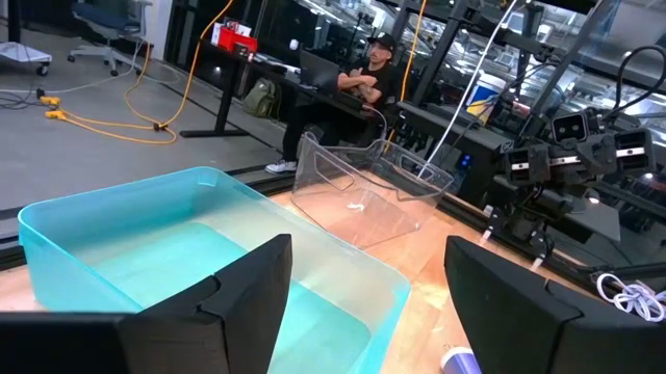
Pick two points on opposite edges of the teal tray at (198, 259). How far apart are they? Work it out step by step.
Real span ≈ 29.2 cm
Edge pixels: (23, 208), (400, 316)
Span in pixels = √((400 - 23)² + (316 - 208)²) = 392 px
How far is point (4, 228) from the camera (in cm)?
136.0
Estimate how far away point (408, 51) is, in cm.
282.7
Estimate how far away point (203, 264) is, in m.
0.334
